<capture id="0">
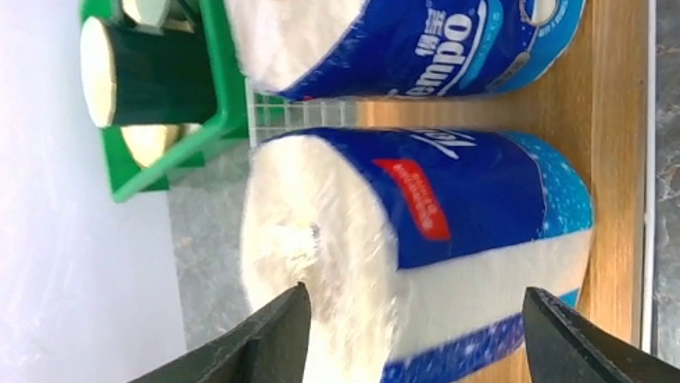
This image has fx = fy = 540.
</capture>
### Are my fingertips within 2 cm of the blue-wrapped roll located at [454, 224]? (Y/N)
N

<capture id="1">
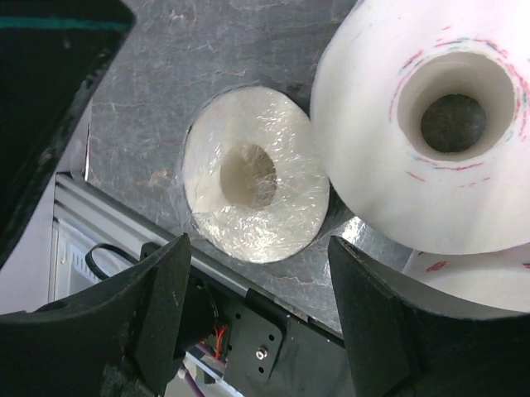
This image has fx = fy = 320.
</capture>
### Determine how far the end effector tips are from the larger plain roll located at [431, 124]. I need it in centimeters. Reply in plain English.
I'd put it at 15.5 cm.

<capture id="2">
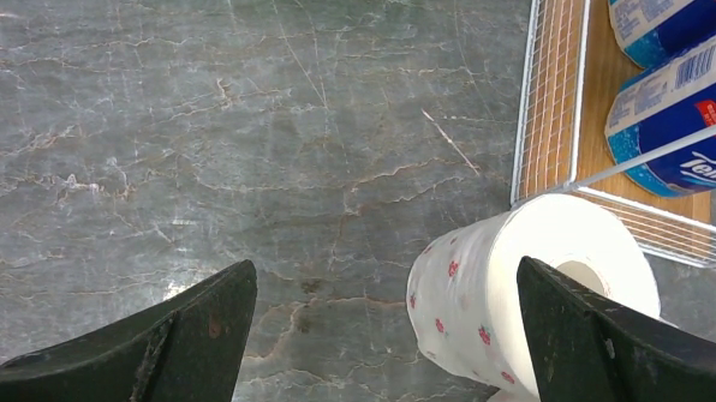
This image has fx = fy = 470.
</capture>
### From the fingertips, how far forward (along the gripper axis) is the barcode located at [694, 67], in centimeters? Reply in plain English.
I'd say 19.7 cm.

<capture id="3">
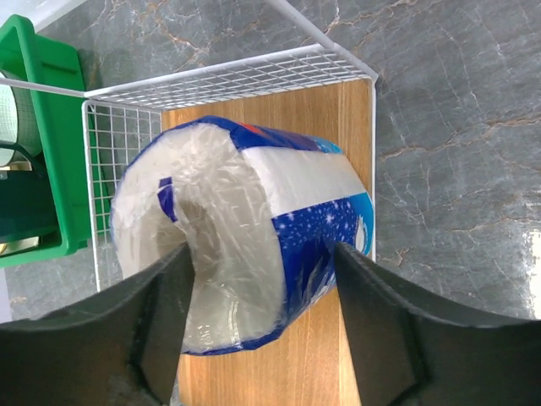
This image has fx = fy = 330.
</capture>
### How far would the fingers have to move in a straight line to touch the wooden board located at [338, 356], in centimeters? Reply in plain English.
Looks like 13.3 cm.

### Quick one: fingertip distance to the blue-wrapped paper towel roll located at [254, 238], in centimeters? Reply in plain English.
I estimate 2.7 cm.

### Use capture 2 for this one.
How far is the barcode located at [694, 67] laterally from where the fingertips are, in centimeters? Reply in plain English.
20.9 cm right, approximately.

